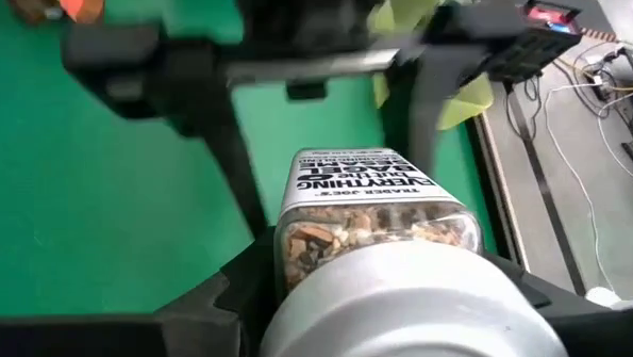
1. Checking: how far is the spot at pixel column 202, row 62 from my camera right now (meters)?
0.129
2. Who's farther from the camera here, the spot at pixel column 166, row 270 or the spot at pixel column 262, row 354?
spot at pixel column 166, row 270
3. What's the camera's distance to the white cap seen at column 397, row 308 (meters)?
0.056
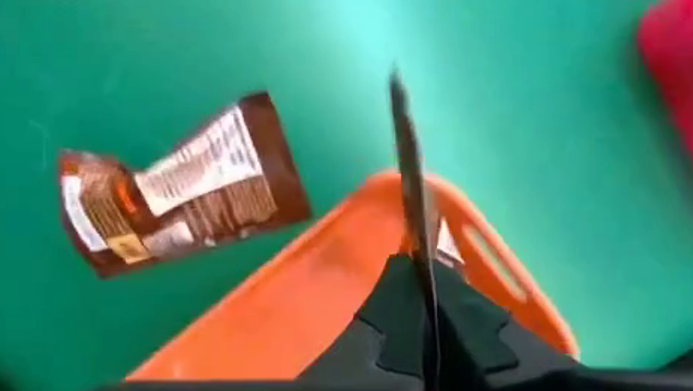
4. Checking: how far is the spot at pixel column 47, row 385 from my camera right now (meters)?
0.291
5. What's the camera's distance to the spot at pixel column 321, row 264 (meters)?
0.259
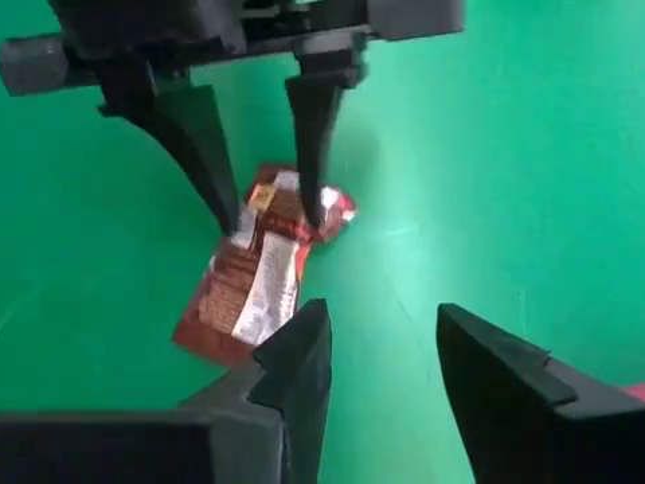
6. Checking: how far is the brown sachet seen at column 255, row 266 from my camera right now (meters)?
0.259
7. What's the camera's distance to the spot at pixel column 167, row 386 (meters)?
0.258
